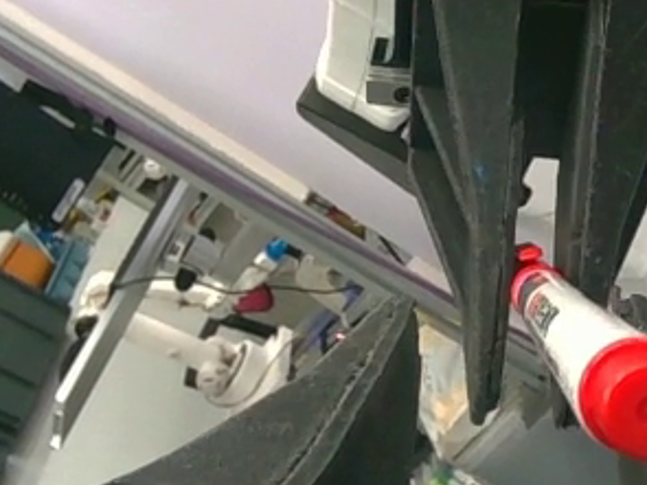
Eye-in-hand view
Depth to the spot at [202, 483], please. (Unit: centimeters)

7.5

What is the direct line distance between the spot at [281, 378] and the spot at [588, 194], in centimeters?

147.3

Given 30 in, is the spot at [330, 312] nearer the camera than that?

No.

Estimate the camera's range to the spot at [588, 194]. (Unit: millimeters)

183

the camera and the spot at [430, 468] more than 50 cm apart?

Yes.

